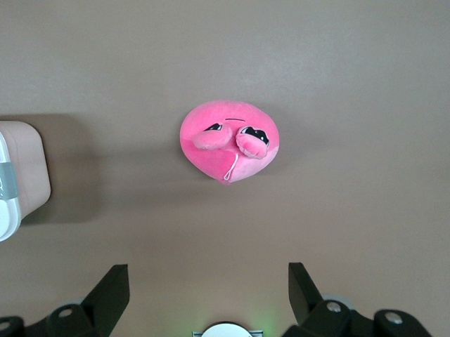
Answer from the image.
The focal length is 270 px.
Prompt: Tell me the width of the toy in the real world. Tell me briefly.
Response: Maybe 16.3 cm.

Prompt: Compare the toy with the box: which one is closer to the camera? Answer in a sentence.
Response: The toy is nearer the lens.

